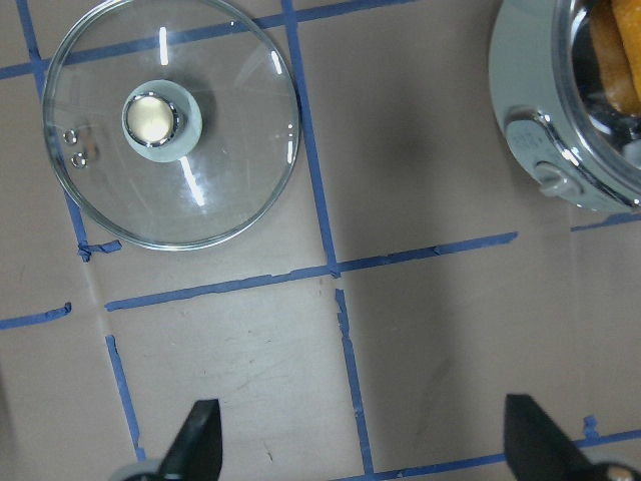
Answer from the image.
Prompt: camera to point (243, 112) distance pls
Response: 435 mm

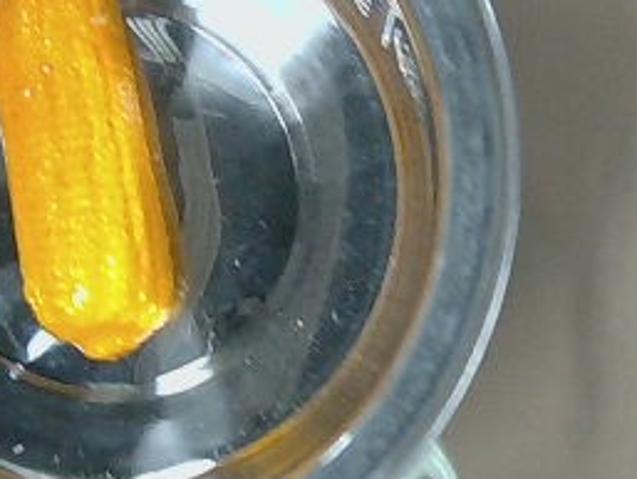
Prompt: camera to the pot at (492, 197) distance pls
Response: 292 mm

